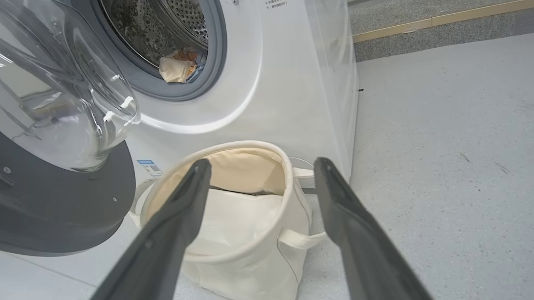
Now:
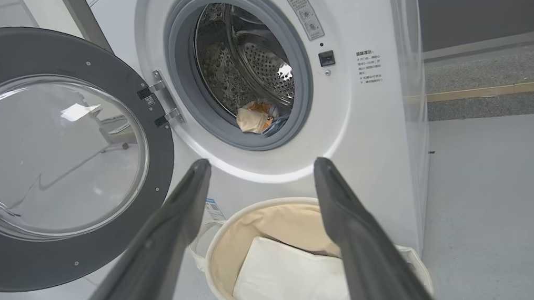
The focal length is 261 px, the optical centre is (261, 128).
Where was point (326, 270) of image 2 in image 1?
[265, 206]
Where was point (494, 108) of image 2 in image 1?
[416, 43]
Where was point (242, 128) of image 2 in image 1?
[166, 79]
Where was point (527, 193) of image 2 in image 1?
[440, 115]
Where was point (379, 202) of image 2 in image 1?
[304, 134]
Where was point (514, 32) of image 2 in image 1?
out of view
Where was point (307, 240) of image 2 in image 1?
[245, 182]
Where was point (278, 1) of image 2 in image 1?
out of view
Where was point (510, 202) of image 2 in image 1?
[426, 125]
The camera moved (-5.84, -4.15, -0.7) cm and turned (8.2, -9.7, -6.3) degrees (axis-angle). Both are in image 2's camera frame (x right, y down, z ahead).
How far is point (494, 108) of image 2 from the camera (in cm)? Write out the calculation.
Match in image 1: (416, 43)
Lens distortion: too large to triangulate
Estimated depth ≈ 85.7 cm
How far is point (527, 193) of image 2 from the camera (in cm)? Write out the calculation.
Match in image 1: (440, 115)
Lens distortion: too large to triangulate
Estimated depth ≈ 60.0 cm
